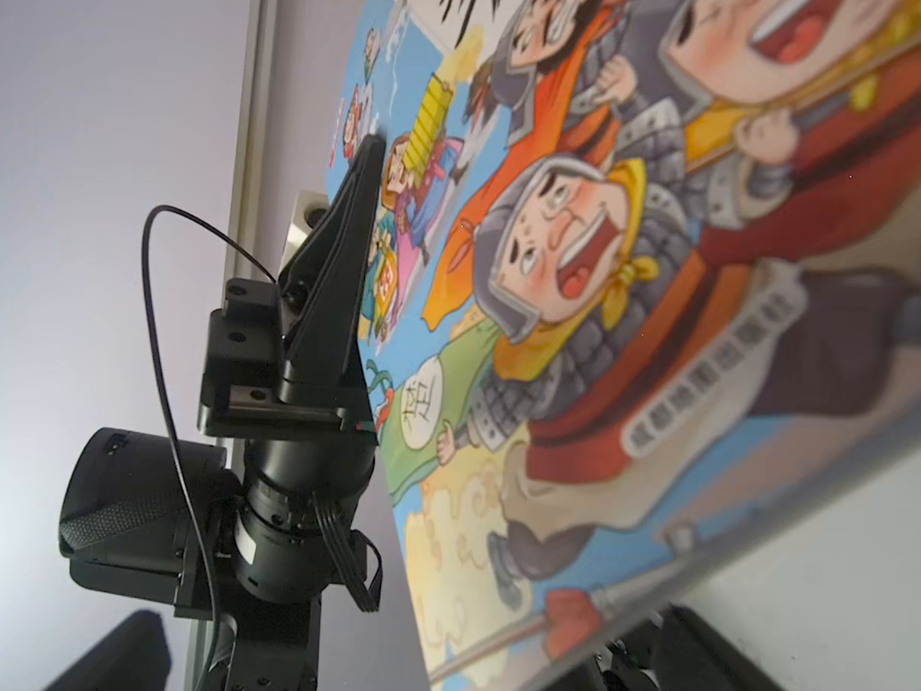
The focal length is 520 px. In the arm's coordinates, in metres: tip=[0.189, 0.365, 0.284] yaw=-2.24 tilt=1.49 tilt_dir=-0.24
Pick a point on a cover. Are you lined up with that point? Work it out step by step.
Cover: at (759, 208)
Where the gripper would land, going straight down: (436, 643)
Error right in the image ≈ 0.076 m
Error up in the image ≈ 0.030 m
Image right, in the arm's axes = (cos(yaw), sin(yaw)) = (cos(-2.24), sin(-2.24)) = (-0.620, -0.784)
Image up, in the arm's axes = (-sin(yaw), cos(yaw)) = (0.784, -0.620)
Move = error right × image right + error up × image up = 0.076 × (-0.620, -0.784) + 0.030 × (0.784, -0.620) = (-0.024, -0.078) m
Goal = tip + move = (0.189, 0.365) + (-0.024, -0.078) = (0.165, 0.287) m
Distance to move = √((-0.024)² + (-0.078)²) = 0.082 m
Lined up (within 0.02 m)? 0.082 ≥ 0.02, so no
